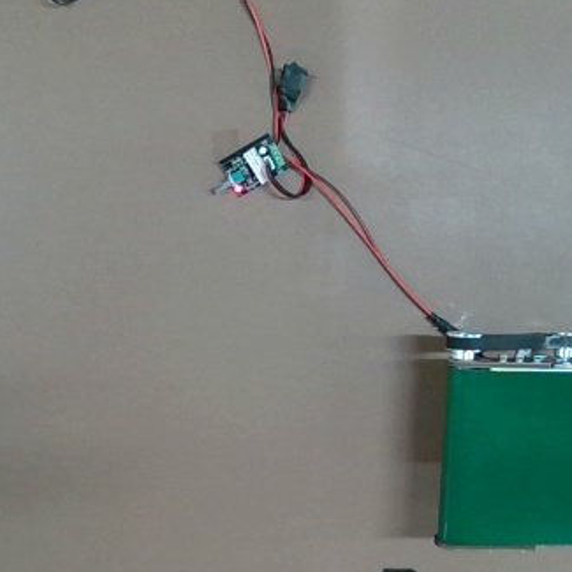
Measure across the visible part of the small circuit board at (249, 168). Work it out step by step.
Real span ≈ 6.4 cm
Opposite edges: (214, 189), (279, 151)
Apparent span = √((279 − 214)² + (189 − 151)²) = 75 px
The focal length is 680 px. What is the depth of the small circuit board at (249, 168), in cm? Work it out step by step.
Distance from the camera = focal length × real span / apparent span = 680 × 6.4 / 75 = 58.0 cm
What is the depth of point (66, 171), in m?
0.585
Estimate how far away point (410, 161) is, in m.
0.596
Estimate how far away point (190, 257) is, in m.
0.597
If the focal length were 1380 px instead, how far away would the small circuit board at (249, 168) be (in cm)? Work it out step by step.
Distance from the camera = focal length × real span / apparent span = 1380 × 6.4 / 75 = 117.8 cm
